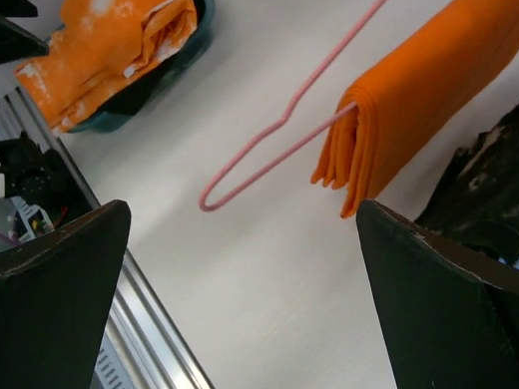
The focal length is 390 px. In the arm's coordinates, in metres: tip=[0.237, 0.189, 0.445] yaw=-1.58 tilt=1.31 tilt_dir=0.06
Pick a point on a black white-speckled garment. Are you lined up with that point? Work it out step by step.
Black white-speckled garment: at (499, 187)
Where the gripper would land if lowered straight down: (321, 296)
Offset right in the picture ≈ 0.157 m
Offset up in the picture ≈ 0.056 m
Picture right, in the arm's axes = (cos(yaw), sin(yaw)) = (cos(-1.58), sin(-1.58)) = (-0.009, -1.000)
Picture up, in the arm's axes = (-sin(yaw), cos(yaw)) = (1.000, -0.009)
Move = offset right · picture right + offset up · picture up = 0.157 · (-0.009, -1.000) + 0.056 · (1.000, -0.009) = (0.055, -0.158) m
New position = tip + move = (0.237, 0.189) + (0.055, -0.158) = (0.292, 0.031) m
Distance to move = √(0.055² + (-0.158)²) = 0.167 m
Lined up (within 0.02 m)? 0.167 ≥ 0.02, so no
